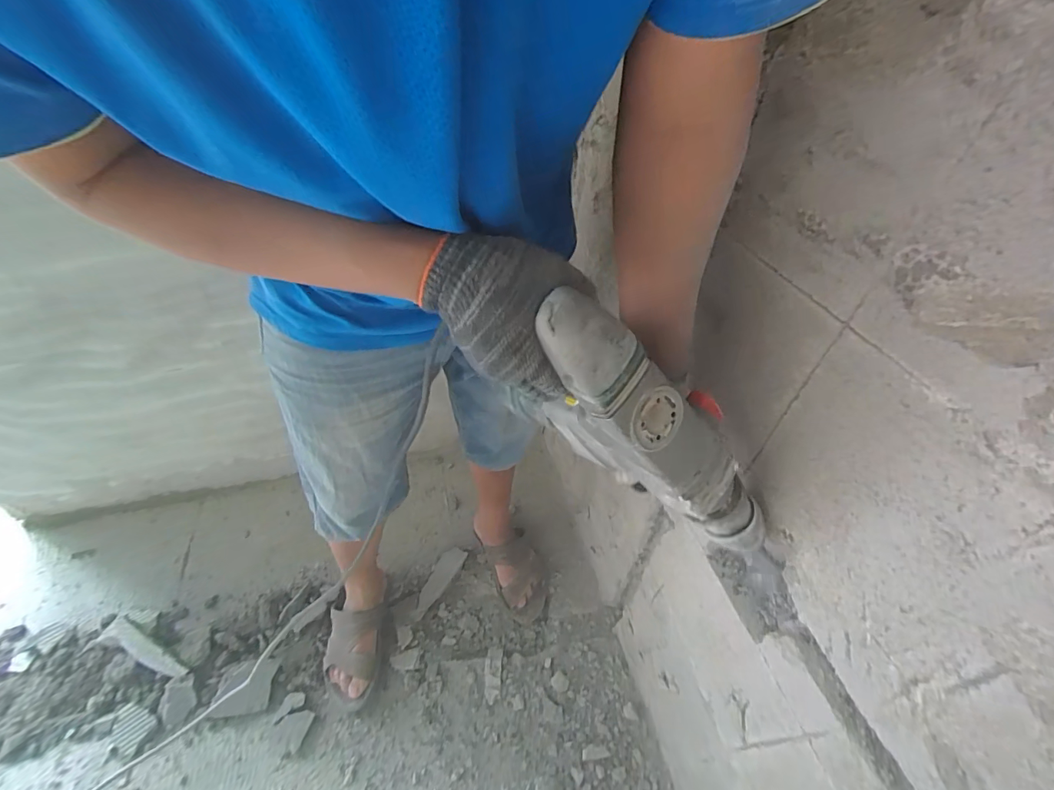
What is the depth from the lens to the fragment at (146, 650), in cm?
88.4
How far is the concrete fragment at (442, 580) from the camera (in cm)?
102.5
